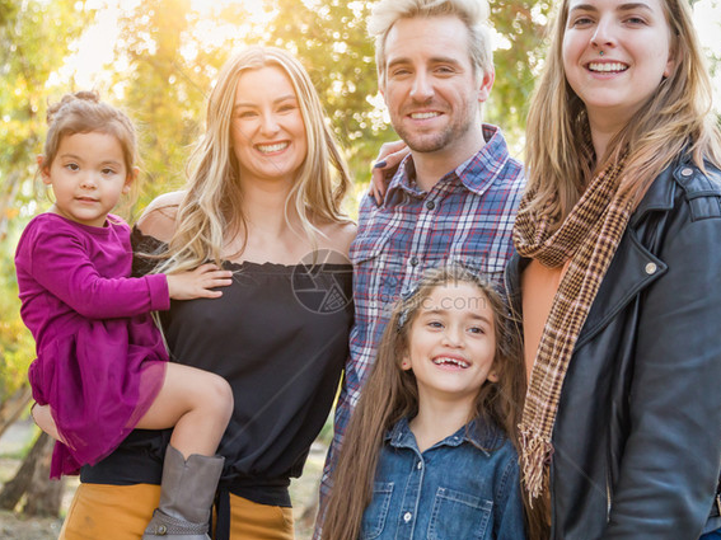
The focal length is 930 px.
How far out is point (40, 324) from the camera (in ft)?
8.97

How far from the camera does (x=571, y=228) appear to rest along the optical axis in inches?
75.1

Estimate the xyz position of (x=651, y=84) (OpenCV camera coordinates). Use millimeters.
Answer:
(596, -380, 1894)

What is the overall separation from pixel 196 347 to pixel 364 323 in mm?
487

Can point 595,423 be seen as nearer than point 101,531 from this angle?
Yes

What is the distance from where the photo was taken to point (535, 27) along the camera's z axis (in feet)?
20.8

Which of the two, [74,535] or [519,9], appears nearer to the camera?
[74,535]

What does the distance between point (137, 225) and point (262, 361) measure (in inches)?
27.3

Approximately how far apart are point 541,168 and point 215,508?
128 centimetres

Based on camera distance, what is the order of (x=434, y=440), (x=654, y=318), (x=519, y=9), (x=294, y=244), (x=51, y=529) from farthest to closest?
1. (x=51, y=529)
2. (x=519, y=9)
3. (x=294, y=244)
4. (x=434, y=440)
5. (x=654, y=318)

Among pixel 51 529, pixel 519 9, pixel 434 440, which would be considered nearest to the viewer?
pixel 434 440

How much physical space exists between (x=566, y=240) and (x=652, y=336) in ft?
1.16

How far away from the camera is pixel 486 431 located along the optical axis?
7.59ft

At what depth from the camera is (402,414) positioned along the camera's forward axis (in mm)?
2462

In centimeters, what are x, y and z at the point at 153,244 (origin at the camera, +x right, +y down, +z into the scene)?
(-65, -8, 294)

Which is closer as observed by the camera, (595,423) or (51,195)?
(595,423)

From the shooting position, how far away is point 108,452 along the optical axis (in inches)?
101

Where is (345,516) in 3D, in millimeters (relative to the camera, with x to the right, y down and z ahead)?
(-38, 616, 2325)

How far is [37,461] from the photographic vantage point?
10.3 m

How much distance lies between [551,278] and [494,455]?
1.54ft

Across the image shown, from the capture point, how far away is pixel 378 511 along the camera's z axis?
7.54ft

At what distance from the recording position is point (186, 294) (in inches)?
104

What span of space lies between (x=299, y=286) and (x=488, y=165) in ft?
2.14
